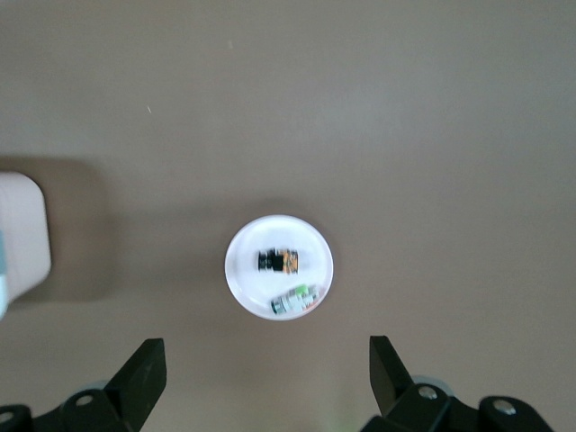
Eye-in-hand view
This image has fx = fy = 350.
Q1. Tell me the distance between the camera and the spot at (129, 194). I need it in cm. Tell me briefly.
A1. Estimated at 59.3 cm.

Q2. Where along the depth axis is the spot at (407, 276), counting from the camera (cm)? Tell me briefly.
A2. Depth: 61.0 cm.

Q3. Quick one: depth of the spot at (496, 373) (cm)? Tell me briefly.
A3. It's roughly 64.1 cm from the lens.

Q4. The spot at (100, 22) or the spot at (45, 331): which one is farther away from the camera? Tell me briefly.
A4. The spot at (45, 331) lies farther out.

